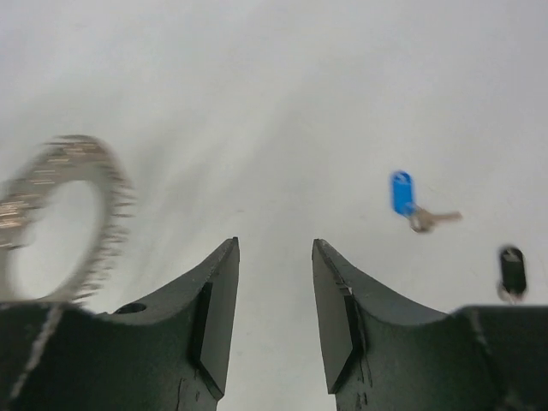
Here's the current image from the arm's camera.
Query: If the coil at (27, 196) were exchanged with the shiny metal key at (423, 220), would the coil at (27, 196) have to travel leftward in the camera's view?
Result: No
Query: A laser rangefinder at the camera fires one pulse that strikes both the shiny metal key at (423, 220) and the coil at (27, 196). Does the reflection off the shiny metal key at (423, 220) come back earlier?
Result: No
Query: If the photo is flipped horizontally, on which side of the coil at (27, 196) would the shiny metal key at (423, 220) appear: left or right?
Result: Left
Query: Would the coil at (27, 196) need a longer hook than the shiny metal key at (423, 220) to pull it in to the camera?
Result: No
